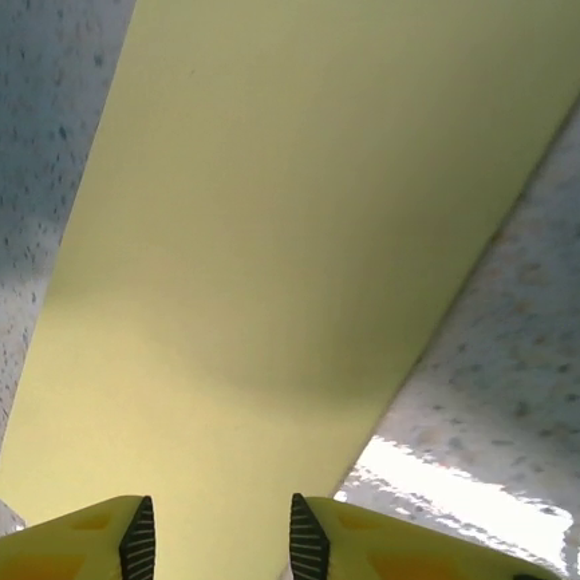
gripper line-up move for the yellow paper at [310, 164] = right: 2.1 cm / up: 5.2 cm
jaw tips to the yellow paper forward along the tool axis = 6.2 cm
